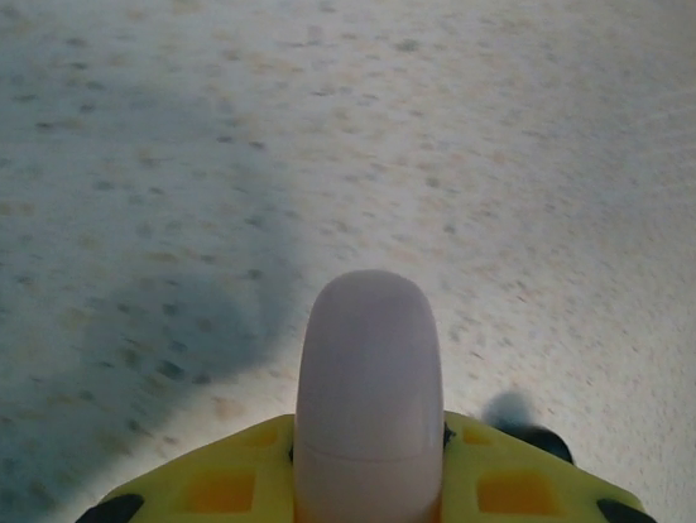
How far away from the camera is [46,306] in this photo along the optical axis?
0.296 feet

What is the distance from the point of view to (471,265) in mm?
177

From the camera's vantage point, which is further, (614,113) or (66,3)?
(614,113)

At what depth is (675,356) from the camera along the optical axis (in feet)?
1.08

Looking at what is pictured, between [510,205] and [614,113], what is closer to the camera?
[510,205]

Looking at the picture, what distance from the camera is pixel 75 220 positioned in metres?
0.09

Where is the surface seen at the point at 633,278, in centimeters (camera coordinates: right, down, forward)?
(16.7, 1.0, 28.2)

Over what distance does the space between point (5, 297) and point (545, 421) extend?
200mm

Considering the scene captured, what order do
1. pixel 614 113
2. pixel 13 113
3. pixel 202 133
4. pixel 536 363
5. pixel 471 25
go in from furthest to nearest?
pixel 614 113, pixel 536 363, pixel 471 25, pixel 202 133, pixel 13 113

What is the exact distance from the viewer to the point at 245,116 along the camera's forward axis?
0.12m

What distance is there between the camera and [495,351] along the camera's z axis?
0.18m

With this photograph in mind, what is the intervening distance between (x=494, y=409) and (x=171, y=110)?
15.0 cm

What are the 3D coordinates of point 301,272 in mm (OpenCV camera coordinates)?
(-12, 3, 128)

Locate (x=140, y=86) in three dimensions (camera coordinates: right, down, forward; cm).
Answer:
(-4.3, -3.6, 10.2)

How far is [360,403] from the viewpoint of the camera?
2.37 inches

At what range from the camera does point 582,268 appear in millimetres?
238

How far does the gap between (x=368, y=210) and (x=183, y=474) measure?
9.3 centimetres

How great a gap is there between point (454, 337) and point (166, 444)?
100 mm

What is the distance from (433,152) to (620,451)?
20.9 centimetres

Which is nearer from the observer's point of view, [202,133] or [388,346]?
[388,346]

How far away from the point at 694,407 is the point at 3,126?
438 mm

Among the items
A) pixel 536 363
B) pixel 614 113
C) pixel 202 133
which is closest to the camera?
pixel 202 133

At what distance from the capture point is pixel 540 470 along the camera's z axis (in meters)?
0.07
